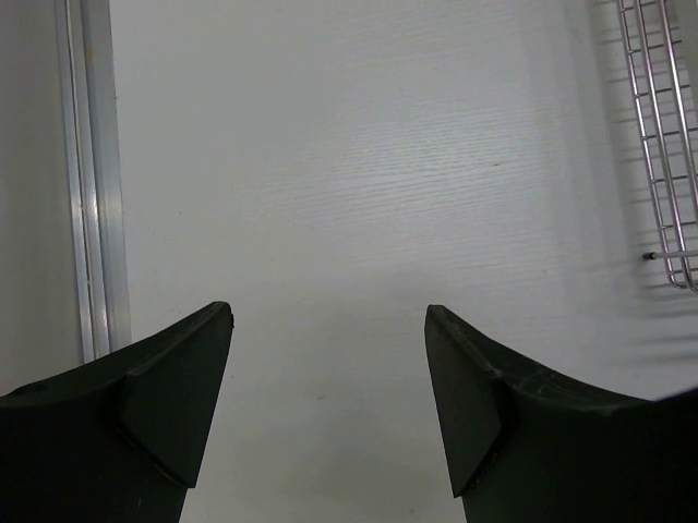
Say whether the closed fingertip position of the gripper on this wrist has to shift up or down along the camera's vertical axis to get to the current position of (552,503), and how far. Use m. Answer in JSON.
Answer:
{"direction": "down", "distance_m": 0.019}

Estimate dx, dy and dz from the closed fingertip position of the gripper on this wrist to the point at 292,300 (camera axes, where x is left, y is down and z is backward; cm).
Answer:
(3.2, 1.0, -18.5)

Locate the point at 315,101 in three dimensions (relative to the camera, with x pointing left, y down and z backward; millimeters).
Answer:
(20, -130, -340)

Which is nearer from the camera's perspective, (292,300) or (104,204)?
(292,300)

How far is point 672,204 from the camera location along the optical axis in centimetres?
29.7

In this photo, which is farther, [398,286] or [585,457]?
[398,286]

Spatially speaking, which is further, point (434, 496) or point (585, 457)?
point (434, 496)

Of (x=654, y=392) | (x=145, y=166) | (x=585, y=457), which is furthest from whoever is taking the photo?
(x=145, y=166)

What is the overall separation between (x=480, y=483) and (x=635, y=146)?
1.016 feet

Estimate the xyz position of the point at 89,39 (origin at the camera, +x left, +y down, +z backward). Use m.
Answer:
(0.234, -0.211, -0.395)

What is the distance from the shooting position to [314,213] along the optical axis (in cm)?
33.6

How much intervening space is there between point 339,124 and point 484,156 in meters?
0.113

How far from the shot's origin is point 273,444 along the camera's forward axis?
1.088 feet

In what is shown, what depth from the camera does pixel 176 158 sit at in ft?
1.168

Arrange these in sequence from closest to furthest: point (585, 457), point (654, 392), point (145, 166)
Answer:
point (585, 457) < point (654, 392) < point (145, 166)

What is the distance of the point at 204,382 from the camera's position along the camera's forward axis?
12.4 centimetres

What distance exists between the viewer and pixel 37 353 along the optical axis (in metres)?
0.364

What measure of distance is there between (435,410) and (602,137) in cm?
23.2

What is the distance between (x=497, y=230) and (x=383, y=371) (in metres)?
0.134

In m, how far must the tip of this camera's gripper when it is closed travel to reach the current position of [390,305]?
0.180

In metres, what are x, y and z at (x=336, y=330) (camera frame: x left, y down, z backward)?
(0.003, 0.050, -0.328)

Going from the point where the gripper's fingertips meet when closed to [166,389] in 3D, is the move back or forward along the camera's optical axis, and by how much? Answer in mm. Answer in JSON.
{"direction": "back", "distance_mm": 51}

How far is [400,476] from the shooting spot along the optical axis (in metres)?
0.316

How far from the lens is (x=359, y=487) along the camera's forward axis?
1.050 ft

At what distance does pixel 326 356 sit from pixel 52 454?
27.3cm

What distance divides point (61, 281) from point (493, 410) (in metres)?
0.425

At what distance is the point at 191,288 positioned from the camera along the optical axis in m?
0.348
